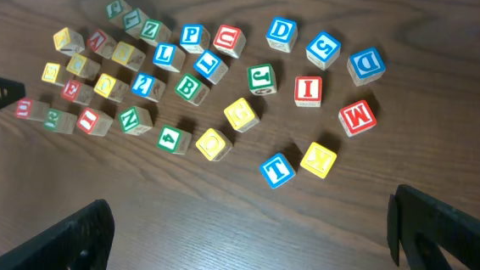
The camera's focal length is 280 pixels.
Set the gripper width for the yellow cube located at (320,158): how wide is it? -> 3 cm
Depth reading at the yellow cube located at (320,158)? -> 30 cm
